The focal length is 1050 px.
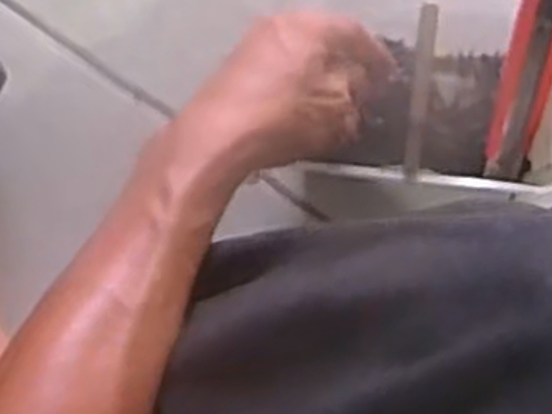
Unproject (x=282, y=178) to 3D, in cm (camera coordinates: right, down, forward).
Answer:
(0.4, -1.8, 64.6)

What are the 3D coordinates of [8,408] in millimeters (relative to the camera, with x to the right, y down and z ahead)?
(-93, 70, 372)

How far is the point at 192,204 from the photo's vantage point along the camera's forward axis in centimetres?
43.6

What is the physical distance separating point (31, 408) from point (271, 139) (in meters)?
0.161

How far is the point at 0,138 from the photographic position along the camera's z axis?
657 mm

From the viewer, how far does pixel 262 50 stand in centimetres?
49.6

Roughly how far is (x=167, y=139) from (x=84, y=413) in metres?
0.136

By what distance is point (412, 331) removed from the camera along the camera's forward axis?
288mm

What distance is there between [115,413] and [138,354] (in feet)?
0.084

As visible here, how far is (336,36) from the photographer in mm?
532

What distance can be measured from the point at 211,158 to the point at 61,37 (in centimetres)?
26.0

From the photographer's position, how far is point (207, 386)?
1.251 feet

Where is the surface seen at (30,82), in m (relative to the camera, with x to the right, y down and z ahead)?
(-0.153, -0.078, 0.664)

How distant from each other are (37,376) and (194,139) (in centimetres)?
12.6

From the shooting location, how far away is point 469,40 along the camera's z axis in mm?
621

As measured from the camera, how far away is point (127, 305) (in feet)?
1.333

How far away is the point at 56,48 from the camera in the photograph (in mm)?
669
